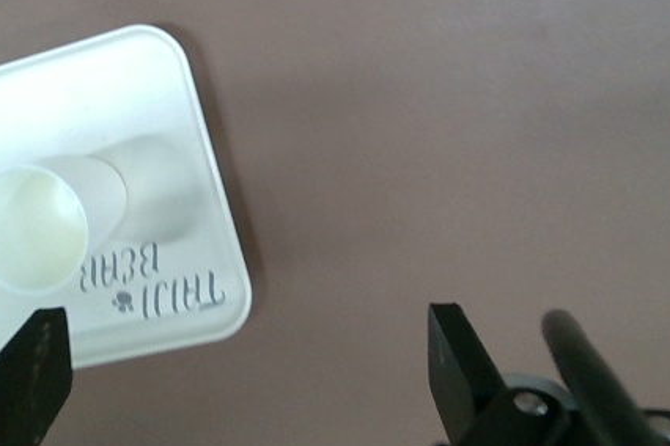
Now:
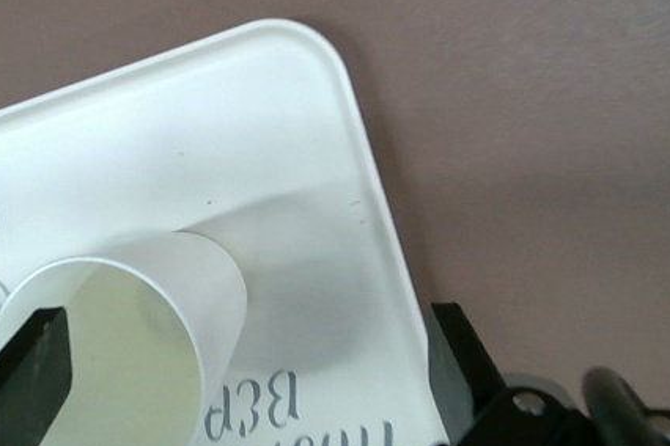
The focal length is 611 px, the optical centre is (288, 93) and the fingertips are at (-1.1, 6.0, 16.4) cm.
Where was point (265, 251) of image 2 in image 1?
[138, 168]
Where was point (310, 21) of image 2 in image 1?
[168, 26]
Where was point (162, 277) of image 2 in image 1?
[72, 182]
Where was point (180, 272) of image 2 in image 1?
[83, 180]
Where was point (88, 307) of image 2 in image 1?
[23, 198]
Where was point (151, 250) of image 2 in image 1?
[66, 166]
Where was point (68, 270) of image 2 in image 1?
[11, 177]
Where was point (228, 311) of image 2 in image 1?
[114, 204]
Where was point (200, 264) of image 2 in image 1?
[97, 176]
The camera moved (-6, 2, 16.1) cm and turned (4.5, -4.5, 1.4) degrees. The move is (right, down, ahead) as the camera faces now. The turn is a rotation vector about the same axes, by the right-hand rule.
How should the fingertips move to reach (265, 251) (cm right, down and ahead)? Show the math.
Same point in image 1: (138, 168)
Lens distortion: small
Without the rotation = (138, 168) rotated by (-4.5, 4.5, -1.4) degrees = (189, 219)
Parallax in x = 189 - 265 = -76 px
Pixels from centre = 189 - 288 = -99 px
Depth = (focal length * move right - pixels from centre * move ahead) / parallax = (611 * (-6) - (-99) * 16.1) / (-76) = (-3666 - (-1593.9)) / (-76) = -2072.1 / (-76) = 27.3 cm
Right of the camera = (x - centre x) * depth / focal length = (265 - 288) * 27.3 / 611 = -1.0 cm
Down from the camera = (y - centre y) * depth / focal length = (251 - 93) * 27.3 / 611 = 7.1 cm
From the fingertips = (right, down, depth) - fingertips = (-1.0, 7.1, 27.3) - (-1.1, 6.0, 16.4) = (0.1, 1.1, 10.9) cm
Between the fingers? no
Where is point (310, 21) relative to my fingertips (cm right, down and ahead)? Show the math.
Same point in image 1: (168, 26)
Lens distortion: small
Without the rotation = (168, 26) rotated by (-4.5, 4.5, -1.4) degrees = (217, 77)
Parallax in x = 217 - 310 = -93 px
Pixels from centre = 217 - 288 = -71 px
Depth = (focal length * move right - pixels from centre * move ahead) / parallax = (611 * (-6) - (-71) * 16.1) / (-93) = (-3666 - (-1143.1)) / (-93) = -2522.9 / (-93) = 27.1 cm
Right of the camera = (x - centre x) * depth / focal length = (310 - 288) * 27.1 / 611 = 1.0 cm
Down from the camera = (y - centre y) * depth / focal length = (21 - 93) * 27.1 / 611 = -3.2 cm
From the fingertips = (right, down, depth) - fingertips = (1.0, -3.2, 27.1) - (-1.1, 6.0, 16.4) = (2.1, -9.2, 10.7) cm
Between the fingers? no
